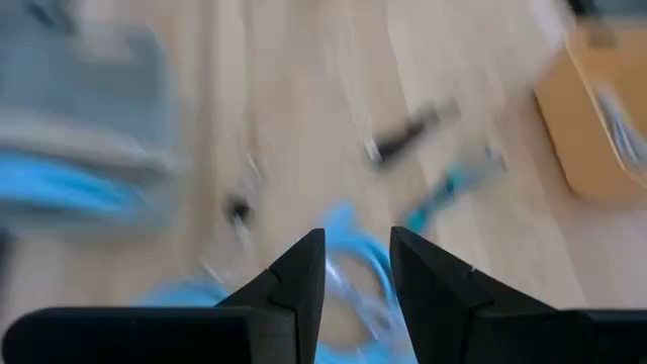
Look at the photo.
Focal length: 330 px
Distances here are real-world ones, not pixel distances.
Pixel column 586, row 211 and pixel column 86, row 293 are 53.5 cm apart.
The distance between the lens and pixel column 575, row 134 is 36.7 cm.
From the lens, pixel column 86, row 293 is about 30.1 cm away.
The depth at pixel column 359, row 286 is 32.3 cm.
